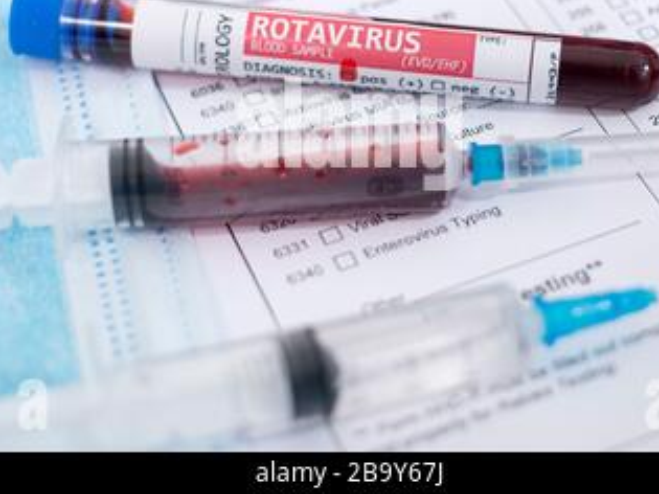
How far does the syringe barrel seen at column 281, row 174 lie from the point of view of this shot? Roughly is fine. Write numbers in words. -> twenty-six centimetres
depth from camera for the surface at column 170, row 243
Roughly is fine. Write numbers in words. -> twenty-six centimetres
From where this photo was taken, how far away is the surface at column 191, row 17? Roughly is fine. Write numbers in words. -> twenty-seven centimetres
